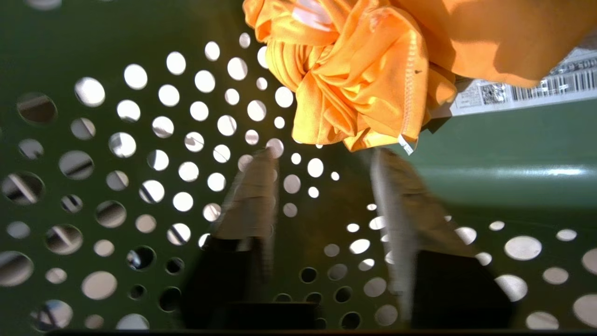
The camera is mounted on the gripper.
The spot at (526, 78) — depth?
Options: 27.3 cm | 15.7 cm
15.7 cm
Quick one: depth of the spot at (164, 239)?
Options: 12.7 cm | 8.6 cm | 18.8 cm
18.8 cm
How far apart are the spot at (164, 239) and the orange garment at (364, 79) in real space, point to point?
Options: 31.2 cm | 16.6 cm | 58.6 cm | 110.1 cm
16.6 cm
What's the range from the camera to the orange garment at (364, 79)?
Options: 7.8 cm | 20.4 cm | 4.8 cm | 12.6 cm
20.4 cm
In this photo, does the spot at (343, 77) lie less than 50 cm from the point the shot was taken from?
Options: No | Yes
Yes
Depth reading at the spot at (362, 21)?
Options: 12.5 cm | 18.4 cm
18.4 cm
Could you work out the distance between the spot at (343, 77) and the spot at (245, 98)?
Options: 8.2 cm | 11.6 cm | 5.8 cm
8.2 cm
